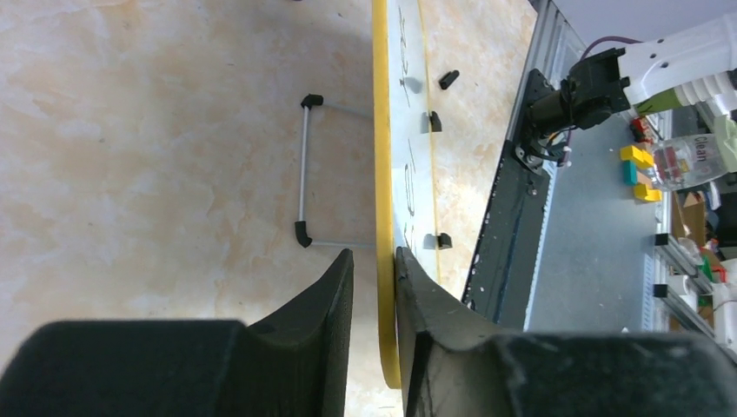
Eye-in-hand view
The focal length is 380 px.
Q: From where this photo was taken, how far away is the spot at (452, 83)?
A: 53.3 cm.
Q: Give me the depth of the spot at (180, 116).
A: 31.7 cm.
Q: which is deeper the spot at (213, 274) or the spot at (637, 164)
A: The spot at (637, 164).
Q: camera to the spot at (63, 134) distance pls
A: 26.9 cm.
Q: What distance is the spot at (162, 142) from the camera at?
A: 30.5 cm.
